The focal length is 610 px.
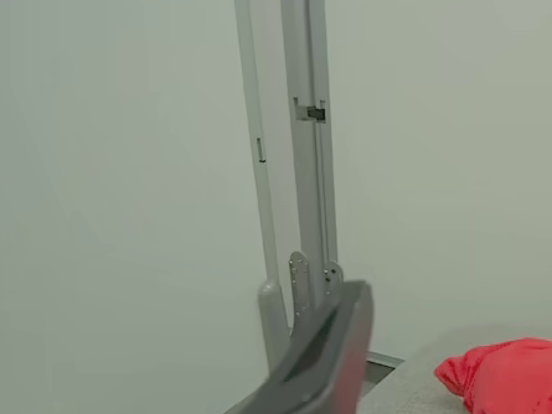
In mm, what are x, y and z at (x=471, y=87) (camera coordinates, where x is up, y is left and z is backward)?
(162, -252, -783)

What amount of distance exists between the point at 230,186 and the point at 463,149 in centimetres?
31.3

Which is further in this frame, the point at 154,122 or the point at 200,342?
the point at 200,342

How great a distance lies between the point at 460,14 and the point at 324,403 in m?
0.777

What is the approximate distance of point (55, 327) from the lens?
0.699 meters

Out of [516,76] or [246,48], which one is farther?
[246,48]

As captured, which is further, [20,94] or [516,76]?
[516,76]

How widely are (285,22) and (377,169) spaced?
23.5 centimetres

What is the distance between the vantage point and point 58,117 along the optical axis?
68.0 centimetres

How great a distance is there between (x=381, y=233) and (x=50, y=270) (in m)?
0.449

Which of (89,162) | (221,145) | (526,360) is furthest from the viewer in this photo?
(221,145)

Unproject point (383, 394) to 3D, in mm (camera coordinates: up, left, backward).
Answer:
(-150, -82, -475)

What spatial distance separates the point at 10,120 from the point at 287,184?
39.9 cm

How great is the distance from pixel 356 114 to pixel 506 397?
25.03 inches

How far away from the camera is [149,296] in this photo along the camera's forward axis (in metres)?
0.780

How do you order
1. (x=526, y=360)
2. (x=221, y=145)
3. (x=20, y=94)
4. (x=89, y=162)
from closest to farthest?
(x=526, y=360) < (x=20, y=94) < (x=89, y=162) < (x=221, y=145)

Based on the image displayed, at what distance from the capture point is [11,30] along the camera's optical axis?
0.639 meters

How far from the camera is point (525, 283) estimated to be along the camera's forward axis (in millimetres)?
800

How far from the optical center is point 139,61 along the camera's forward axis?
0.736m

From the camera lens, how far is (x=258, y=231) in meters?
0.904

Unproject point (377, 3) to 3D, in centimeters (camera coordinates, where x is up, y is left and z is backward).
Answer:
(27.5, -13.6, -84.3)

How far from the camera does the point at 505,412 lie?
1.036 ft

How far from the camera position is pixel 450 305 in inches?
35.03
